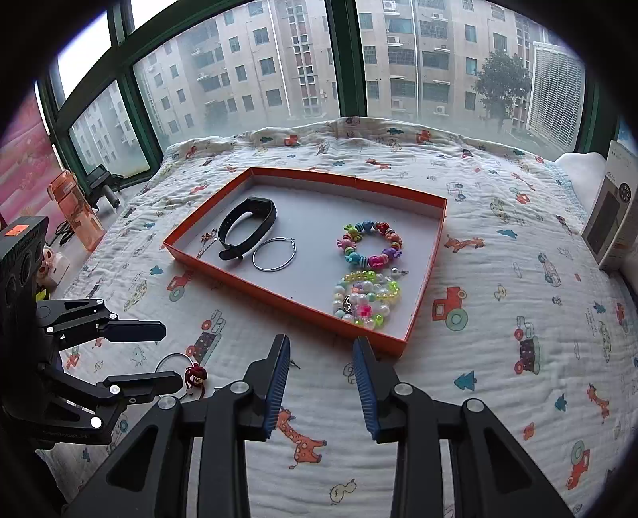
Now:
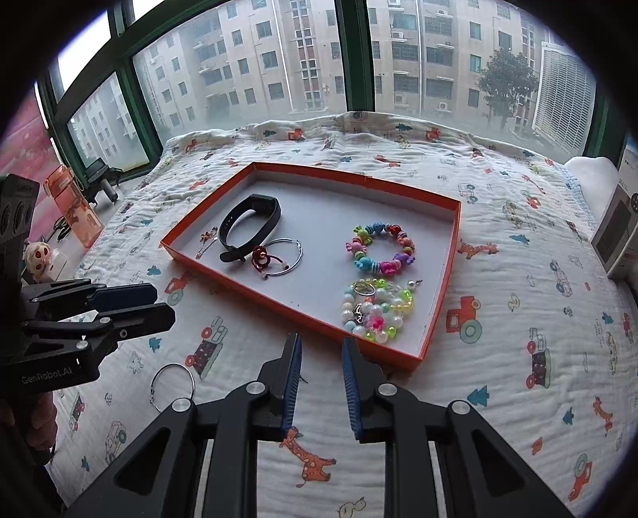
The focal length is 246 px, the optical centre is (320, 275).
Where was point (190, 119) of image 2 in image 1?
[188, 126]
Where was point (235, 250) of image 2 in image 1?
[233, 249]
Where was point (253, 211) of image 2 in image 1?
[251, 213]
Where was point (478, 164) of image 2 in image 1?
[467, 164]
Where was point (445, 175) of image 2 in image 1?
[434, 175]
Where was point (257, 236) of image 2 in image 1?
[254, 235]
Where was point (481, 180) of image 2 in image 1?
[469, 179]
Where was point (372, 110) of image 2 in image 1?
[364, 116]
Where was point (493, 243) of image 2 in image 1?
[480, 238]
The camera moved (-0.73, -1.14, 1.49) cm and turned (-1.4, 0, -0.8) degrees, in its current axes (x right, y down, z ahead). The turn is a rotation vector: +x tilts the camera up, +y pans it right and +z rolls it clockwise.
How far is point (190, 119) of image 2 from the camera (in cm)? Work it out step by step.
Match in image 1: (188, 126)
Lens distortion: too large to triangulate
Depth ≈ 49.7 cm
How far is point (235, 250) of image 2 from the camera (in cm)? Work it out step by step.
Match in image 1: (233, 249)
Lens distortion: small
Without the rotation = (233, 249) rotated by (1.4, 0, 0.8) degrees = (233, 242)
Disparity in y = 242 − 250 = -8 px, too small to triangulate
Depth ≈ 23.4 cm
